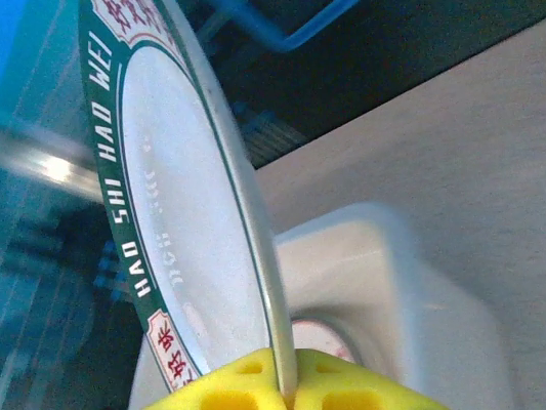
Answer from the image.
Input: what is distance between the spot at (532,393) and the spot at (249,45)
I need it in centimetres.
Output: 45.3 cm
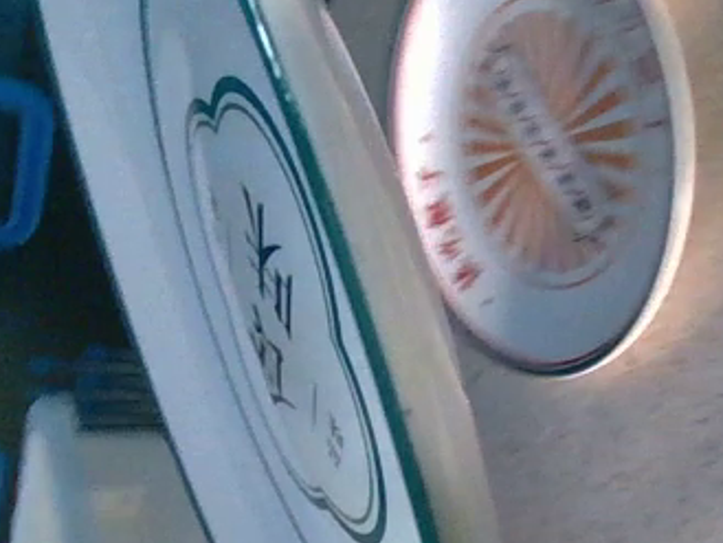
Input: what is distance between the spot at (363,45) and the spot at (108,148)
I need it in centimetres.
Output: 35.2 cm
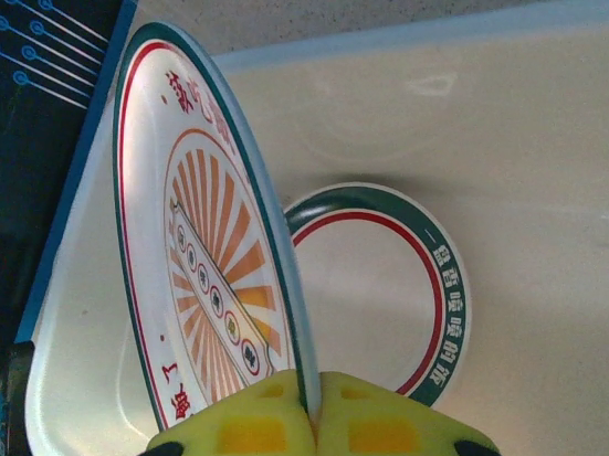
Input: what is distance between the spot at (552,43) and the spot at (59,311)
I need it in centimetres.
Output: 27.5 cm
